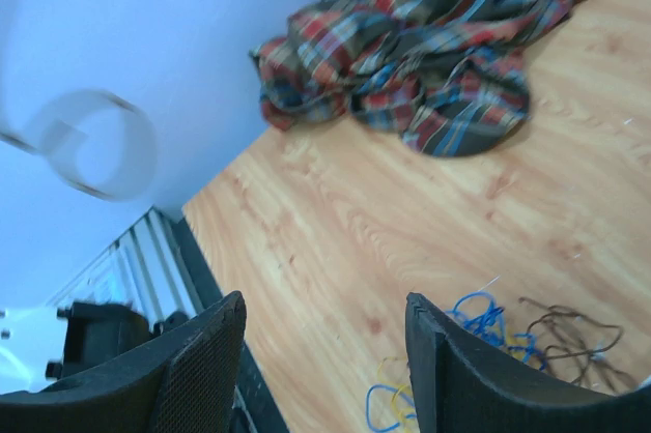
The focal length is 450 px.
the plaid cloth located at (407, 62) forward separation from the fingertips along the gripper's pointing direction: 0.348 m
lateral correction for the plaid cloth: 0.069 m to the right
